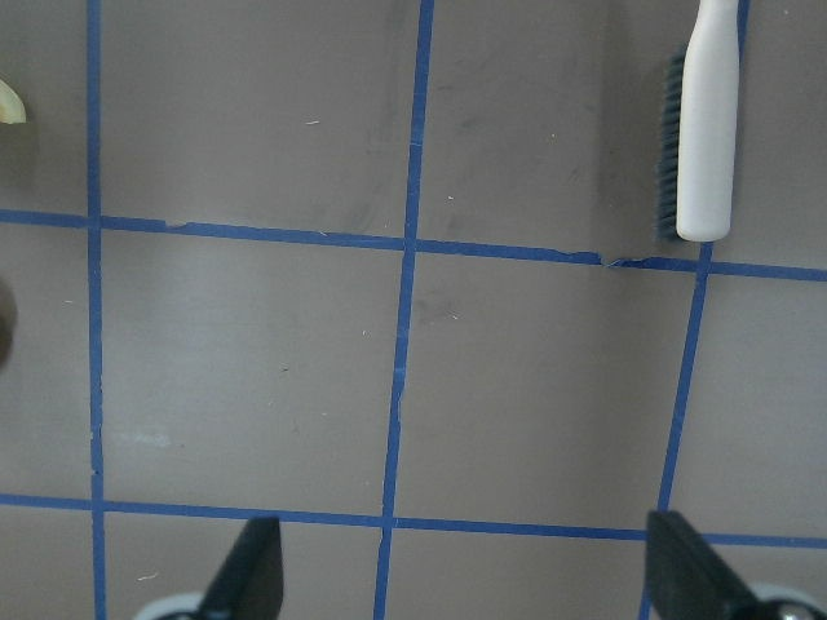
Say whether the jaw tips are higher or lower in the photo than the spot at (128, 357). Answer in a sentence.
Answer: The jaw tips are lower in the photo.
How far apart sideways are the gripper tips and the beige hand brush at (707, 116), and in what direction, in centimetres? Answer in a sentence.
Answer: Measured sideways from the fingers, the position of the beige hand brush at (707, 116) is 18.4 cm to the right.
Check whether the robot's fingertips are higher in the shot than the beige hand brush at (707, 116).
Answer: No.
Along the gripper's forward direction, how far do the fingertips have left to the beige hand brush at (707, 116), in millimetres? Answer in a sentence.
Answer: The fingertips would draw even with the beige hand brush at (707, 116) after a forward move of 268 mm.
